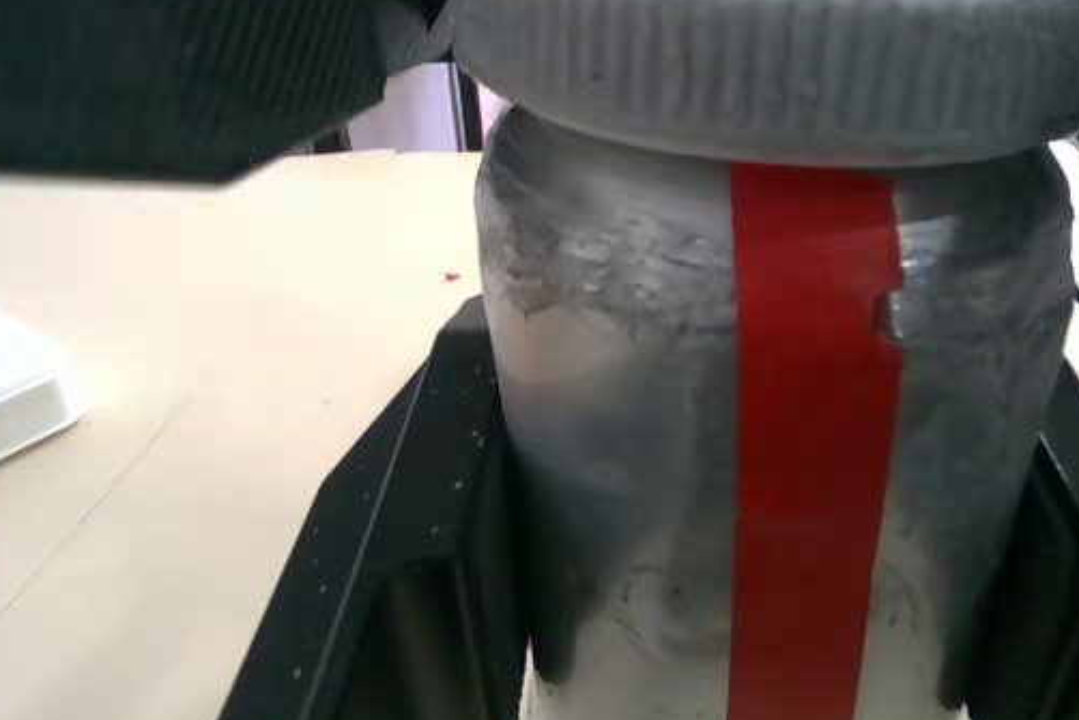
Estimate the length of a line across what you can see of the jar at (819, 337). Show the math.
Real span ≈ 4.1 cm
Opposite edges: (491, 337), (1062, 337)
Span in pixels = 1062 - 491 = 571 px
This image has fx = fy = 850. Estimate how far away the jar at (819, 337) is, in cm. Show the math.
Distance from the camera = focal length * real span / span in pixels = 850 * 4.1 / 571 = 6.1 cm
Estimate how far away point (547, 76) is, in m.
0.06
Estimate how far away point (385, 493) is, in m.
0.06
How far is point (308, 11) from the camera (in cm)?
6.0
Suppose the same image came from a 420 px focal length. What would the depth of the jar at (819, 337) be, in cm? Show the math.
Distance from the camera = focal length * real span / span in pixels = 420 * 4.1 / 571 = 3.0 cm
